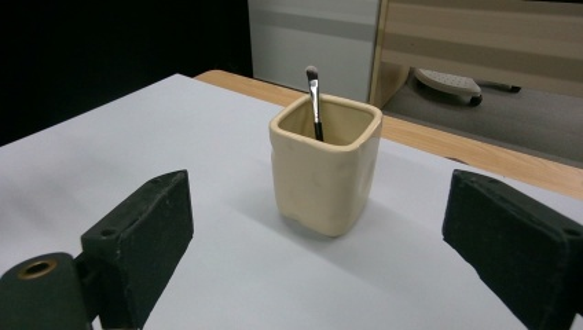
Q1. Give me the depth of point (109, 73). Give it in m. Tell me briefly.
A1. Around 1.304 metres.

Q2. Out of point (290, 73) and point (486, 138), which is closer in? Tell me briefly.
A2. Point (486, 138), by the look of it.

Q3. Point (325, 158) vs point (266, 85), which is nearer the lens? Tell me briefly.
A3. Point (325, 158), by the look of it.

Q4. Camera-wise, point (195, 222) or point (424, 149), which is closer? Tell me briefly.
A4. Looks like point (195, 222).

